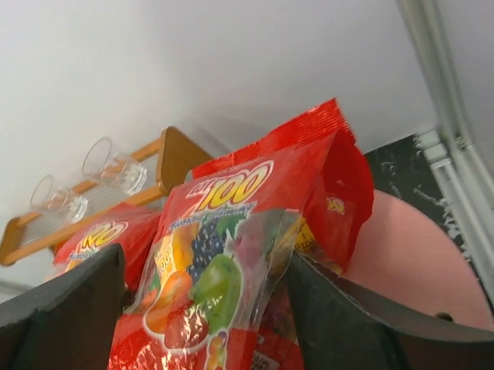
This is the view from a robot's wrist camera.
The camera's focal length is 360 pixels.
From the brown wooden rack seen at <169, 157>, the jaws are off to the right as seen in the photo.
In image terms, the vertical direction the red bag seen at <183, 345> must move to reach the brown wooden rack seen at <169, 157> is up.
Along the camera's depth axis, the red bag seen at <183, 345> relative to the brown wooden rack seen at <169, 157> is closer.
